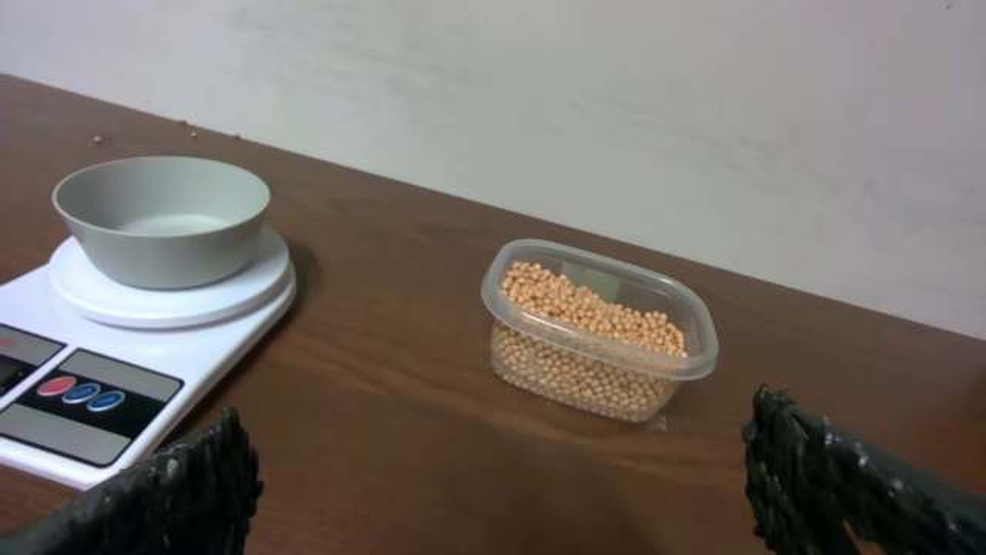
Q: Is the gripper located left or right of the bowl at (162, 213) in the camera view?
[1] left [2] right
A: 2
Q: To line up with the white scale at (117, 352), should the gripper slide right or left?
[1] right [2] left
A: 2
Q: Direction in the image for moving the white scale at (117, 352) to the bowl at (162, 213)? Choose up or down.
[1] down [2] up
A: 2
